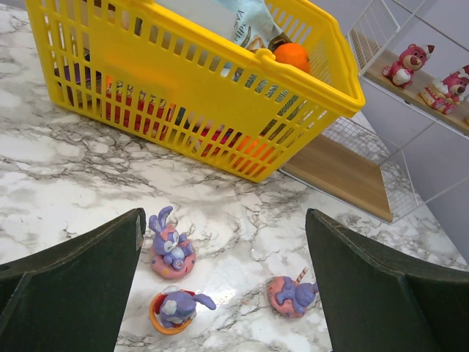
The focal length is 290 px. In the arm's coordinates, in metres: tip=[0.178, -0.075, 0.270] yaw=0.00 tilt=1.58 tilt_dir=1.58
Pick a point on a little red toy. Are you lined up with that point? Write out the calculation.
Little red toy: pixel (415, 55)
Where the gripper would land, going straight down: (139, 328)
Gap right in the image ~ 0.282 m
Gap up in the image ~ 0.333 m
Image right, in the arm's axes = (cos(yaw), sin(yaw)) = (cos(0.00), sin(0.00)) = (1.000, 0.000)
Image up, in the arm's axes = (-sin(yaw), cos(yaw)) = (0.000, 1.000)
Move = gap right * image right + gap up * image up = 0.282 * (1.000, 0.000) + 0.333 * (0.000, 1.000) = (0.282, 0.333) m
Target = tip + move = (0.178, -0.075) + (0.282, 0.333) = (0.460, 0.258) m
Length of the move = sqrt(0.282**2 + 0.333**2) = 0.436 m
Lined up (within 0.02 m)? 0.436 >= 0.02, so no
